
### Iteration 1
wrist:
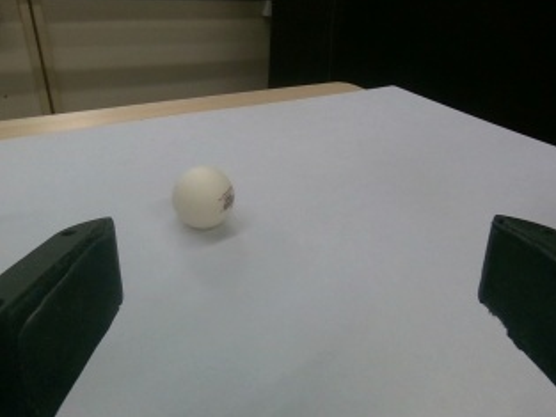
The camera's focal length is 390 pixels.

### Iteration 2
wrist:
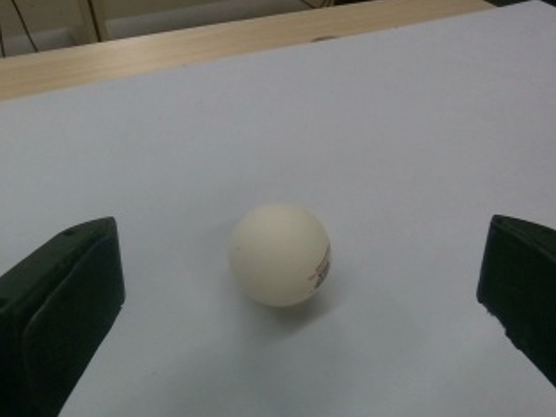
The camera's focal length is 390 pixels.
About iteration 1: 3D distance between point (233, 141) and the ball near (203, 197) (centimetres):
15.0
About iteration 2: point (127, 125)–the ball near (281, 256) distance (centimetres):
14.3
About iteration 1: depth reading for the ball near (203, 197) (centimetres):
23.1
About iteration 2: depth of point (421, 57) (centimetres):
31.3
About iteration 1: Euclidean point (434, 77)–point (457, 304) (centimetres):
95.7
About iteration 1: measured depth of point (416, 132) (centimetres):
44.8
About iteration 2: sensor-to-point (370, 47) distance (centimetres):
31.6
